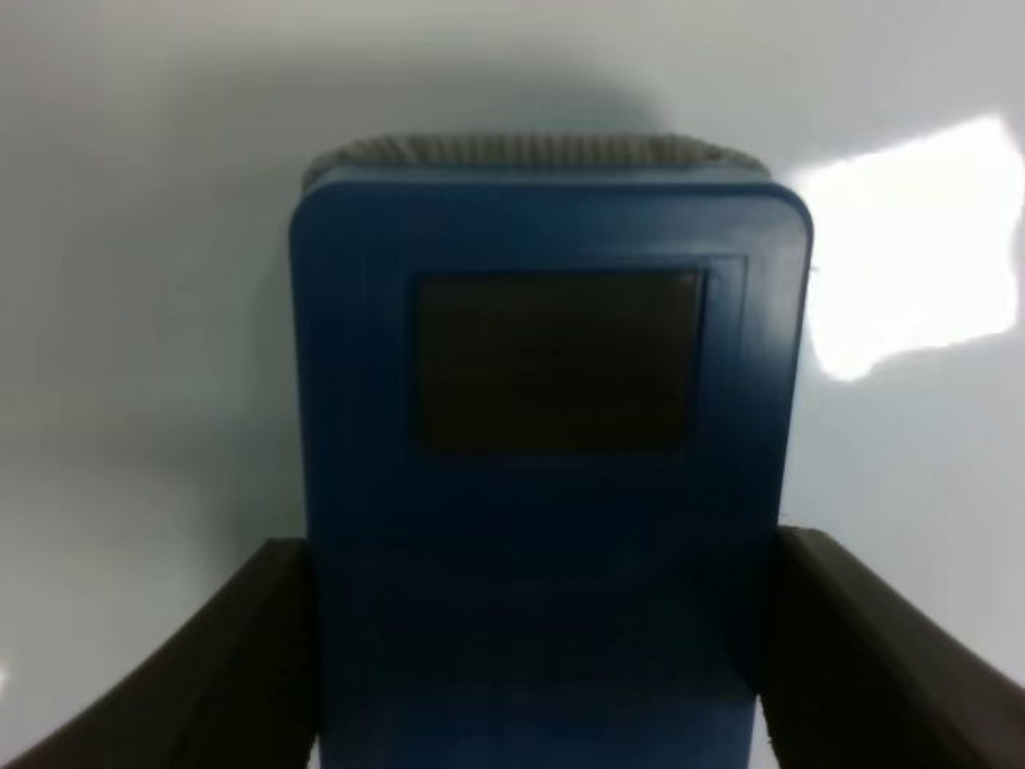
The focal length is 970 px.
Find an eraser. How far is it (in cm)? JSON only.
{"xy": [545, 481], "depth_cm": 10.6}
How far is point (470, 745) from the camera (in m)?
0.115
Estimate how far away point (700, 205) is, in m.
0.099
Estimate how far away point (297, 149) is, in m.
0.127
